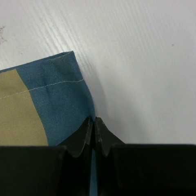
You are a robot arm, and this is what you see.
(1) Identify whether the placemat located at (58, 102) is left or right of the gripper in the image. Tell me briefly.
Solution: Hmm, left.
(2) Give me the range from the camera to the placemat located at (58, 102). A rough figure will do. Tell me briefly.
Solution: About 0.15 m.
